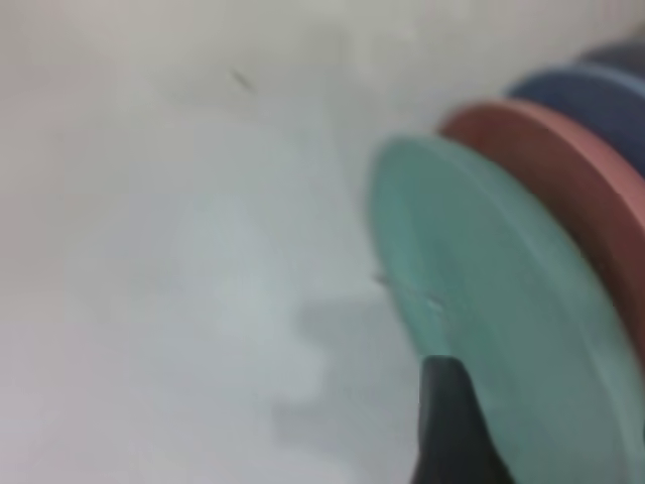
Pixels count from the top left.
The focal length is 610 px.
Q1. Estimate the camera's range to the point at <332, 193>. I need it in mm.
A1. 400

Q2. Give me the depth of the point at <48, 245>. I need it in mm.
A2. 387

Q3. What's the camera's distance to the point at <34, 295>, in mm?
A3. 386

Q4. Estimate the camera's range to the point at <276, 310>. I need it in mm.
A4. 394

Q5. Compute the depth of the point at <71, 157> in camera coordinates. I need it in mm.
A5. 389

